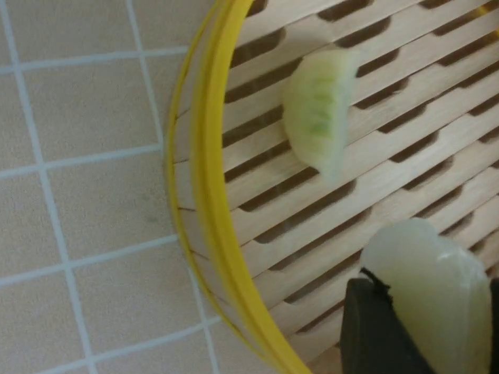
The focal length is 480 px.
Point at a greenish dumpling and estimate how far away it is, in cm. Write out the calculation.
Location: (318, 111)
Opposite edges: (307, 165), (324, 50)
Size in the image = √((324 − 307)² + (165 − 50)²) = 116 px
Actual size ≈ 5.4 cm
Distance from the camera = focal length × actual size ÷ size in the image = 480 × 5.4 ÷ 116 = 22.3 cm
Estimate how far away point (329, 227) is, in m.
0.227
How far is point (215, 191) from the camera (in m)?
0.156
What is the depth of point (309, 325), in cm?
22.2
